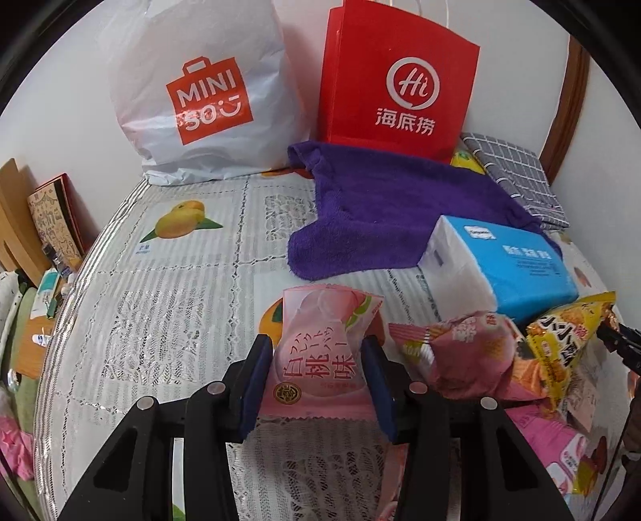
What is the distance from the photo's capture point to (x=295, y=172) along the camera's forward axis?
0.308 metres

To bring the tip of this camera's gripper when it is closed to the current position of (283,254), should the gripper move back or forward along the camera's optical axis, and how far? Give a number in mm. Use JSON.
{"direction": "forward", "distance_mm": 65}

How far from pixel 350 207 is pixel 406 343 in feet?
0.549

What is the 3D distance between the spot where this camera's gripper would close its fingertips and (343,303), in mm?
33

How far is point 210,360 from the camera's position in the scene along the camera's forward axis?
13.2cm

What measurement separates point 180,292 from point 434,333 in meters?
0.167

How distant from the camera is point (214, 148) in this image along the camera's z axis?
0.246 meters

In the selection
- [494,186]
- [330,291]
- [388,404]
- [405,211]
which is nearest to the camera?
[388,404]

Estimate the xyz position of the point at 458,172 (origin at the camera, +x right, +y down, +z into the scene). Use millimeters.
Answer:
(243, -181, 340)

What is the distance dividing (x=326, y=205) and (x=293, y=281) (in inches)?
2.73

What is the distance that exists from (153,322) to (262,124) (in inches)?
9.35

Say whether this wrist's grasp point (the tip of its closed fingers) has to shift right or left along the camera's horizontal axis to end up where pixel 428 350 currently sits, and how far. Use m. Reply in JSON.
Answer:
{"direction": "right", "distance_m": 0.055}

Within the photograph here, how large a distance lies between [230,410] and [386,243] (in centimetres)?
15.7

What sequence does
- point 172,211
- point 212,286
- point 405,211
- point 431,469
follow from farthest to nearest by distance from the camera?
point 405,211 → point 172,211 → point 212,286 → point 431,469

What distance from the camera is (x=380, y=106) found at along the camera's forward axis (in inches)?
10.69

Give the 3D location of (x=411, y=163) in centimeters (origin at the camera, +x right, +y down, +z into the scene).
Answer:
(14.6, -17.6, 33.0)

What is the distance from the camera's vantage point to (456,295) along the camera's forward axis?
0.151 meters

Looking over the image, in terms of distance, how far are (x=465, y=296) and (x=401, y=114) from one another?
28.4 cm

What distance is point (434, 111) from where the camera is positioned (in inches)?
10.78

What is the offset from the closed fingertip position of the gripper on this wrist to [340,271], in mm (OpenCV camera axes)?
(19, -40, 56)

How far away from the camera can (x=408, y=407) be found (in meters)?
0.067

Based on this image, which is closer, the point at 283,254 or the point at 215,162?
the point at 283,254

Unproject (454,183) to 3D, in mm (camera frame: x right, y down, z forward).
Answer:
(231, -159, 344)

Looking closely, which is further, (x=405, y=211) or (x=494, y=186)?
(x=494, y=186)

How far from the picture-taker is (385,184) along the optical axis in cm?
30.7

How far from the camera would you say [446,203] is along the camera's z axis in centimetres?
29.6

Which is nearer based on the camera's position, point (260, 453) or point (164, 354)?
point (260, 453)
